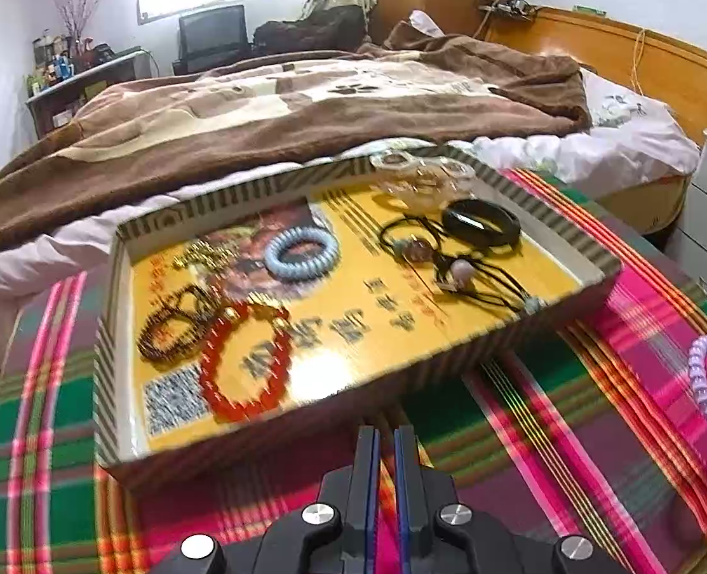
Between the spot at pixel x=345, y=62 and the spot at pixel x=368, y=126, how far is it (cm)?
108.8 cm.
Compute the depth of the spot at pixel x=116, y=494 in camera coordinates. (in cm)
15.1 cm.
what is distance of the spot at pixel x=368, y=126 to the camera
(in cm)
68.7 cm.
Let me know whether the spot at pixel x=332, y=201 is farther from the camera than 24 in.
No.
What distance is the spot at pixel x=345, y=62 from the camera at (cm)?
152.2 cm.
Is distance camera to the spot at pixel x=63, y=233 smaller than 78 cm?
Yes.
